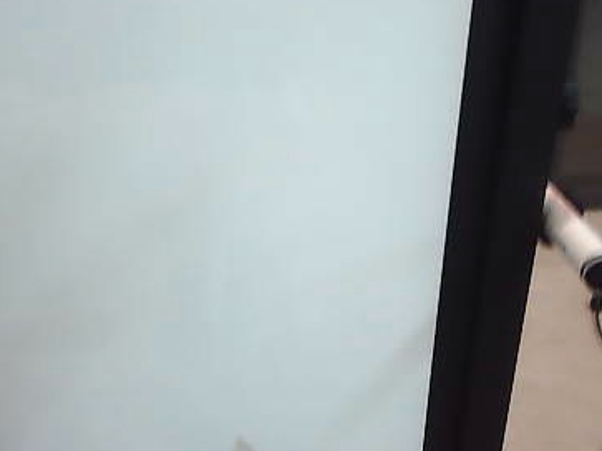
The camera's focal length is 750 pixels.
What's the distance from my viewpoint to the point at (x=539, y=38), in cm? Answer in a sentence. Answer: The point at (x=539, y=38) appears at a camera distance of 27.9cm.
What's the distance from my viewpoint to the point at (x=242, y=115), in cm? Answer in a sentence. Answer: The point at (x=242, y=115) appears at a camera distance of 30.4cm.
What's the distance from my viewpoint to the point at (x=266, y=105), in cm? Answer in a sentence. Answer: The point at (x=266, y=105) appears at a camera distance of 30.2cm.
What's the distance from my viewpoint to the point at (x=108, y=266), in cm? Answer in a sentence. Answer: The point at (x=108, y=266) appears at a camera distance of 33.5cm.
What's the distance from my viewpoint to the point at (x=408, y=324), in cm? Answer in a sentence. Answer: The point at (x=408, y=324) appears at a camera distance of 35.6cm.
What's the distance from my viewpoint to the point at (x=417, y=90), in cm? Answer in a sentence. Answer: The point at (x=417, y=90) appears at a camera distance of 30.1cm.
